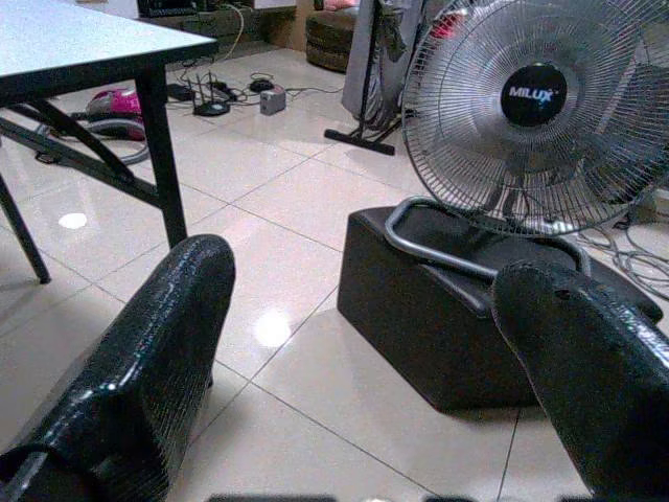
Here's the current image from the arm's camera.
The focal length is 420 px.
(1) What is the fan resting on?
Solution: A dark box-shaped seat
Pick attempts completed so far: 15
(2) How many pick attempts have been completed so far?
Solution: So far, 15 pick attempts have been completed.
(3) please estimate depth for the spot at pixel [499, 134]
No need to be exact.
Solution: 71 cm.
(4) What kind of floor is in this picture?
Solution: Shiny, light-coloured tiles
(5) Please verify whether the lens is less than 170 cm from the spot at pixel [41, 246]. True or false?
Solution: True.
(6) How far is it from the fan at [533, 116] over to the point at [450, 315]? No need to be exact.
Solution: 37 cm.
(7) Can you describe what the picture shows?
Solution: Two black gripper fingers point into a room with a tiled floor, a table on the left, a fan resting on a dark box-shaped seat on the right, and cables and other items in the background.
